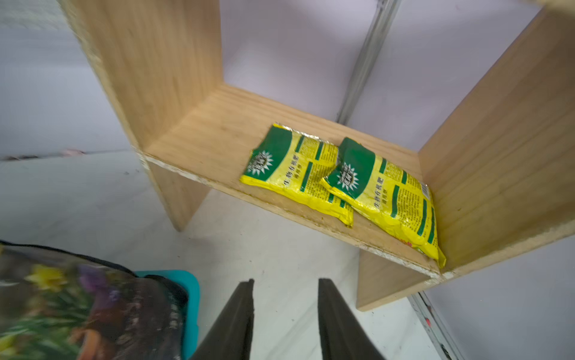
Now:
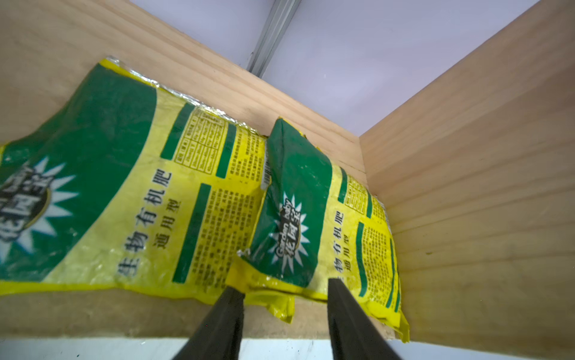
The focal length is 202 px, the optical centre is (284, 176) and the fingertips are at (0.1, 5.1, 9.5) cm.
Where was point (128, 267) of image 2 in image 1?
[286, 182]
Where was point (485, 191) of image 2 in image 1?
[487, 159]
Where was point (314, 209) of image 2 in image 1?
[363, 173]
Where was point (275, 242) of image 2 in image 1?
[339, 178]
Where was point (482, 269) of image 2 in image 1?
[487, 205]
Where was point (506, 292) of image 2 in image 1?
[499, 213]
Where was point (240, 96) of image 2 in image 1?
[325, 132]
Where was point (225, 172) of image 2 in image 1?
[318, 158]
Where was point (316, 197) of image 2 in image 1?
[365, 168]
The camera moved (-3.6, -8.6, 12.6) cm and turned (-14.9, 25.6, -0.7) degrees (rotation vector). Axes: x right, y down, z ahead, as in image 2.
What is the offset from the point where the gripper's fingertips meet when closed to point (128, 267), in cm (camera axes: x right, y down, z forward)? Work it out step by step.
Match in image 1: (286, 182)
Lens distortion: small
With the camera's turn undone = (286, 182) rotated by (14.9, -25.6, 0.7) degrees = (188, 125)
Disparity in y = 125 - 267 = -142 px
Pixels from centre = 125 - 176 = -51 px
Depth = (focal length * move down - pixels from centre * move ahead) / disparity = (202 * (-8.6) - (-51) * 12.6) / (-142) = (-1737.2 - (-642.6)) / (-142) = -1094.6 / (-142) = 7.7 cm
Right of the camera: about -6.0 cm
Down from the camera: about 3.3 cm
Offset = (right, down, depth) - fingertips = (-6.0, 3.3, 7.7) - (0.1, 5.1, 9.5) = (-6.1, -1.8, -1.8) cm
Is that point where the fingertips would close? no
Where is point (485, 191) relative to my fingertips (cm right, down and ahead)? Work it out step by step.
Match in image 1: (487, 159)
Lens distortion: small
With the camera's turn undone = (487, 159) rotated by (14.9, -25.6, 0.7) degrees = (361, 116)
Disparity in x = 361 - 485 = -124 px
Pixels from centre = 361 - 284 = 77 px
Depth = (focal length * move right - pixels from centre * move ahead) / disparity = (202 * (-3.6) - 77 * 12.6) / (-124) = (-727.2 - 970.2) / (-124) = -1697.4 / (-124) = 13.7 cm
Right of the camera = (x - centre x) * depth / focal length = (485 - 284) * 13.7 / 202 = 13.6 cm
Down from the camera = (y - centre y) * depth / focal length = (191 - 176) * 13.7 / 202 = 1.0 cm
Offset = (right, down, depth) - fingertips = (13.6, 1.0, 13.7) - (0.1, 5.1, 9.5) = (13.5, -4.1, 4.2) cm
Is that point where the fingertips would close? no
